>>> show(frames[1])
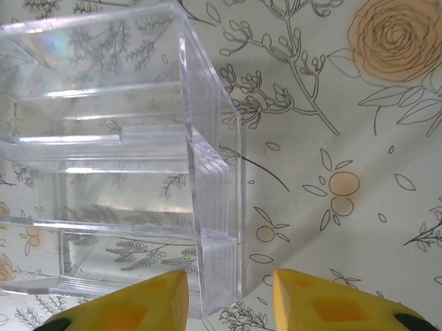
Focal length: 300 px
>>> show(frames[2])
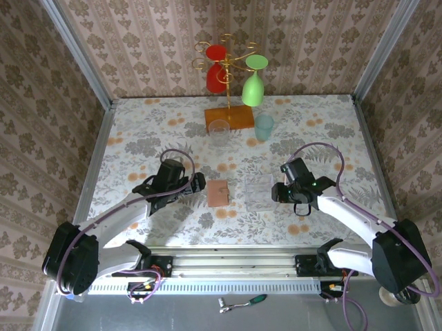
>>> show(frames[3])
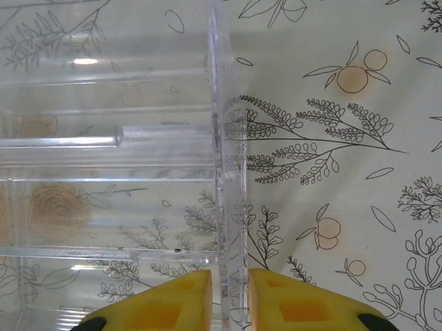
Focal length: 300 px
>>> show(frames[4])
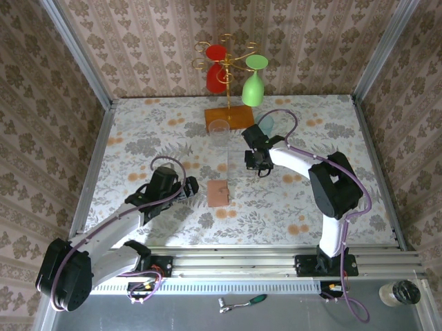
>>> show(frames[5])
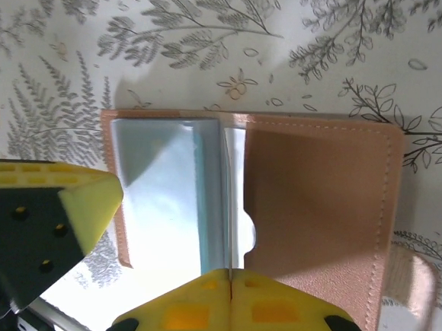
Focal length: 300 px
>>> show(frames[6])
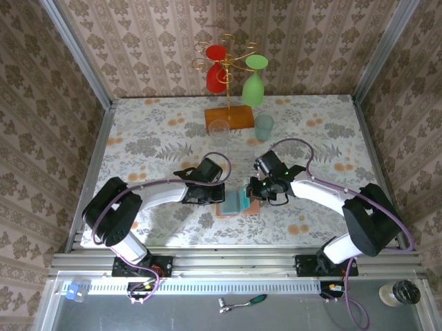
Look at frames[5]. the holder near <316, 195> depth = 11.2cm.
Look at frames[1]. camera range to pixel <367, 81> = 12.5cm.
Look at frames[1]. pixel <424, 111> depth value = 12.0cm.
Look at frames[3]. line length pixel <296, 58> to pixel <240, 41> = 2.3cm.
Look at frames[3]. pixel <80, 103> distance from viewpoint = 13.0cm.
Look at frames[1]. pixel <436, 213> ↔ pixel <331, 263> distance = 4.8cm.
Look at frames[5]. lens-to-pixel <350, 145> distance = 10.2cm.
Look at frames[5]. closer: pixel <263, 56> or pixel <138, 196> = Pixel <263, 56>.
